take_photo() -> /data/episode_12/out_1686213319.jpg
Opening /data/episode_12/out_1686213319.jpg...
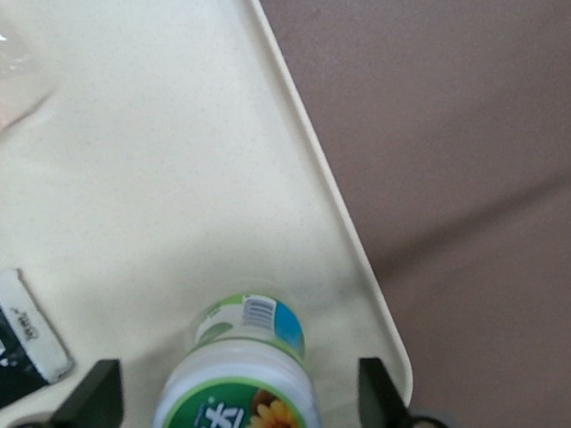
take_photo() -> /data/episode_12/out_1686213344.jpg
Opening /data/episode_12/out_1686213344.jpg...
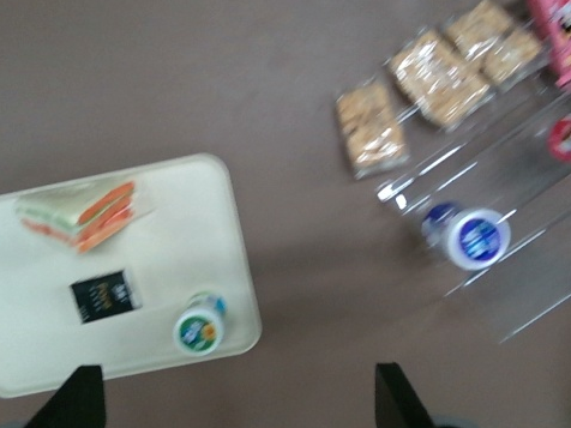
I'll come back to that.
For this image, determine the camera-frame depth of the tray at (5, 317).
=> 600mm
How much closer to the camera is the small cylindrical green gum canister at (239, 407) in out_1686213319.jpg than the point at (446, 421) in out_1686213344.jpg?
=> 504mm
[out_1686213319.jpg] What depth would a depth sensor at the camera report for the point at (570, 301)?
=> 222mm
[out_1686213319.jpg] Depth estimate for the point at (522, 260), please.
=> 220mm
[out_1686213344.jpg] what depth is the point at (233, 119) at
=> 581mm
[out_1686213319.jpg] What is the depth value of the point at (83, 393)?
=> 117mm
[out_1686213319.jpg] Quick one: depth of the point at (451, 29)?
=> 208mm
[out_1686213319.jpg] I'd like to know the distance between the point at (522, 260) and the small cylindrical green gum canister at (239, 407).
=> 153mm
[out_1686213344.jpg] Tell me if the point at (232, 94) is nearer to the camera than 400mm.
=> no
